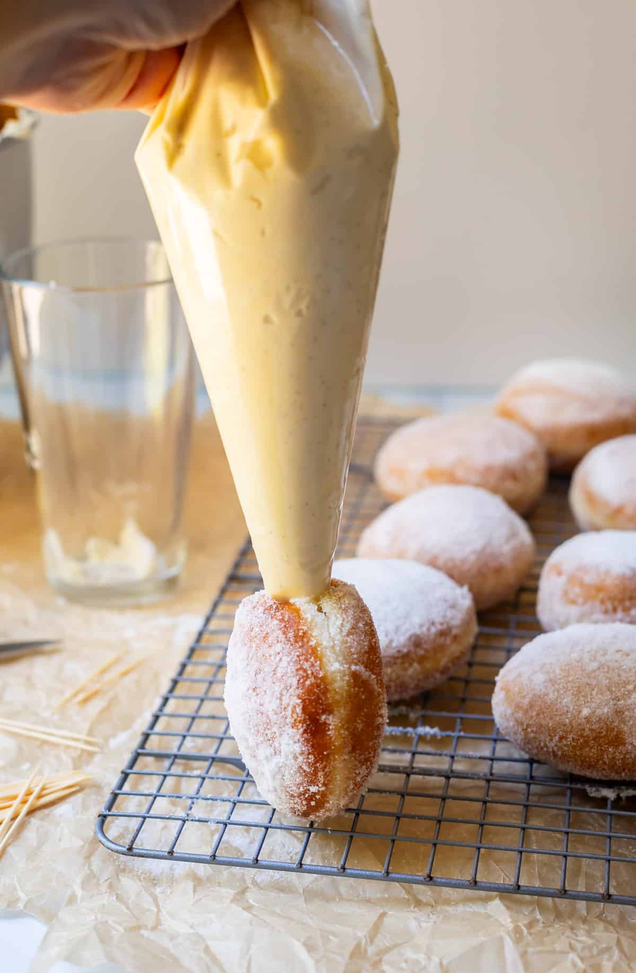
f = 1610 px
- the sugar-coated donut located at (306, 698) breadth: 8.0 centimetres
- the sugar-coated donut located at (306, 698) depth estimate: 57.1 centimetres
